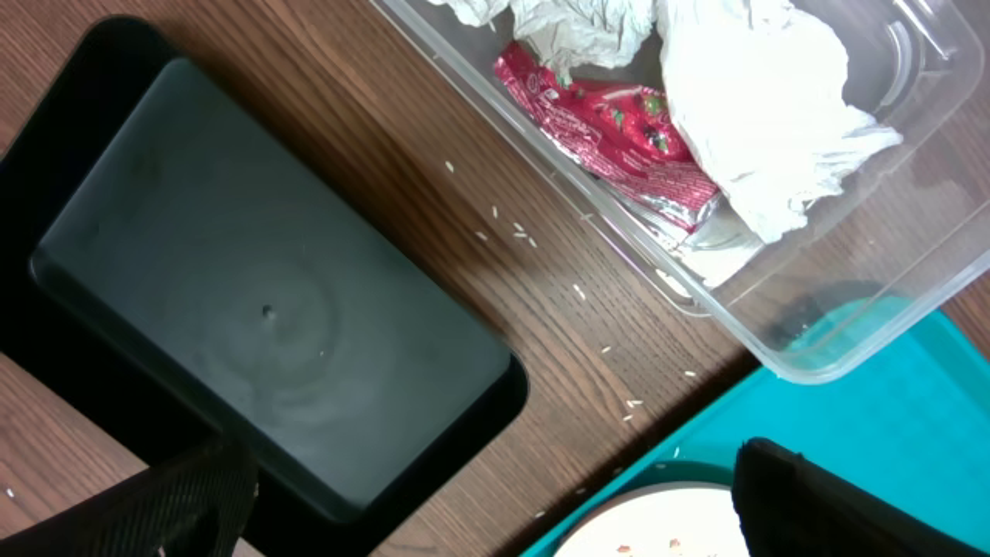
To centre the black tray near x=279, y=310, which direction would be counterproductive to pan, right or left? right
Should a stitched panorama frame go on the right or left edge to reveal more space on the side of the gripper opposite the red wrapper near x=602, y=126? left
